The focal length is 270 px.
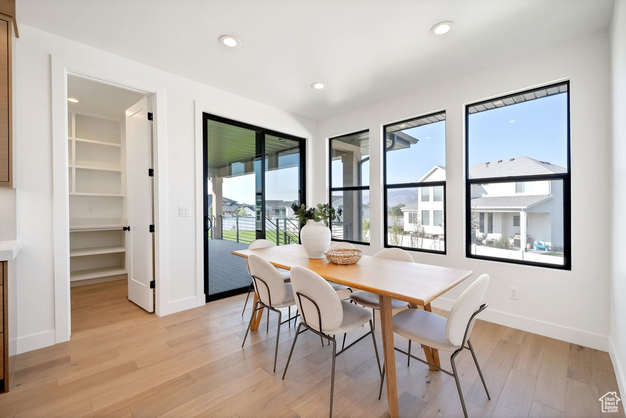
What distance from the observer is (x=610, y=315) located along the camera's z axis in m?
2.16

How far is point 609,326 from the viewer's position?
219 centimetres

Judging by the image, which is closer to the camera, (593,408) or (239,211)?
(593,408)

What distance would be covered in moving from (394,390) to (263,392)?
82 cm

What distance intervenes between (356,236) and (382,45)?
2.61 meters

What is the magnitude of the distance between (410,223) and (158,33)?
3339mm

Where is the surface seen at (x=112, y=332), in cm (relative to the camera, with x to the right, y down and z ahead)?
(-189, 117, 256)

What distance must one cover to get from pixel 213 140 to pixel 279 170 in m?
1.12

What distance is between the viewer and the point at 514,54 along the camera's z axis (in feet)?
8.45

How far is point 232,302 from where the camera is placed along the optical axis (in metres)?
3.39

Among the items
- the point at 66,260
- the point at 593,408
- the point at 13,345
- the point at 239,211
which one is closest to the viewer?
the point at 593,408

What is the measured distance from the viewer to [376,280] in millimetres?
1643

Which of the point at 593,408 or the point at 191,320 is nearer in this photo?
the point at 593,408

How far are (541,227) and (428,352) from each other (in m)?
1.72

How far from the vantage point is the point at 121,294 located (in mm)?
3682

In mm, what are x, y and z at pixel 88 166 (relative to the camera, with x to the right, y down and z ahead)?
(-3397, -644, 4109)

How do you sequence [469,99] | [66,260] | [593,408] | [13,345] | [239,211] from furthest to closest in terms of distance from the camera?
[239,211] > [469,99] > [66,260] > [13,345] > [593,408]

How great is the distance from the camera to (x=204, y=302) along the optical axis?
3.28 m

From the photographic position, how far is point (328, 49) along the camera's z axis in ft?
8.27

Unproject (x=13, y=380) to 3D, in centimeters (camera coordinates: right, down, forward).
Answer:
(-204, 117, 185)

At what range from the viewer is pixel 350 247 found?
2557 millimetres

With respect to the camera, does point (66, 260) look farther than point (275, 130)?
No

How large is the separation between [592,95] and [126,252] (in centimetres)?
513
